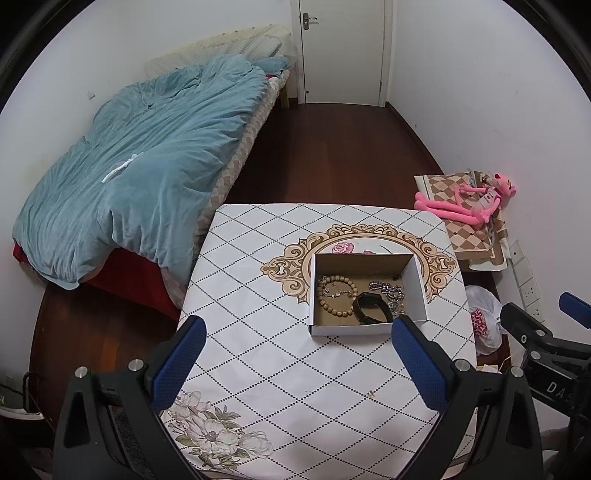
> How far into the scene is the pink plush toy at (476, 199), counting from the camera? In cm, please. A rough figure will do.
76 cm.
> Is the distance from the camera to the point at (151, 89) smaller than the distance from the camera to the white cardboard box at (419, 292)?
nope
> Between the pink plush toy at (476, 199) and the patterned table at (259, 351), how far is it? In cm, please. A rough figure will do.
Close to 104 cm.
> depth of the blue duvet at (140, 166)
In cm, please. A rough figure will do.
Roughly 40 cm.
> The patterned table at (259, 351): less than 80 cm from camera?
yep
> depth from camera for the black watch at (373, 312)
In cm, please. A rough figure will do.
Its depth is about 37 cm.
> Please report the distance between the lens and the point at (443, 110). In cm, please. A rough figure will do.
99 cm or so.
